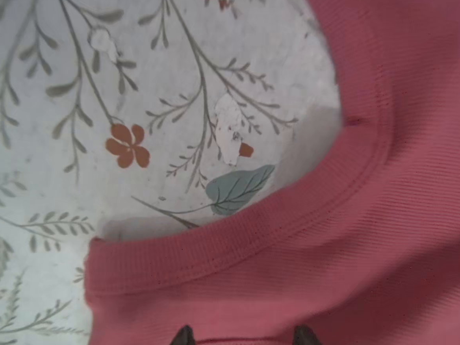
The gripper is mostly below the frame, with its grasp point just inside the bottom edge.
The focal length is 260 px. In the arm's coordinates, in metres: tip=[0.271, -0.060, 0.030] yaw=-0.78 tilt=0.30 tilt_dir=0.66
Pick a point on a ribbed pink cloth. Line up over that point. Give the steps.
Ribbed pink cloth: at (454, 249)
Spot straight below the gripper: (243, 301)
Offset right in the picture ≈ 0.096 m
Offset up in the picture ≈ 0.021 m
Picture right, in the arm's axes = (cos(yaw), sin(yaw)) = (cos(-0.78), sin(-0.78)) = (0.711, -0.703)
Picture up, in the arm's axes = (-sin(yaw), cos(yaw)) = (0.703, 0.711)
Move = offset right × picture right + offset up × picture up = 0.096 × (0.711, -0.703) + 0.021 × (0.703, 0.711) = (0.083, -0.053) m
Target = tip + move = (0.271, -0.060) + (0.083, -0.053) = (0.354, -0.113) m
Length of the move = √(0.083² + (-0.053)²) = 0.098 m
Lined up already (within 0.02 m)? 0.098 ≥ 0.02, so no
